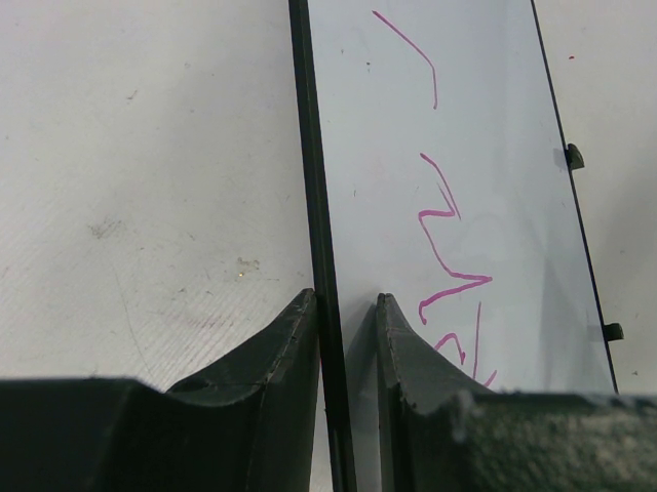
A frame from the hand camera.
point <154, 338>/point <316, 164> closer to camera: Point <316, 164>.
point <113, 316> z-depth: 29.4 cm.
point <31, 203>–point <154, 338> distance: 11.9 cm.
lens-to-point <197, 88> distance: 34.4 cm.
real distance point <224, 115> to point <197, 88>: 2.9 cm.
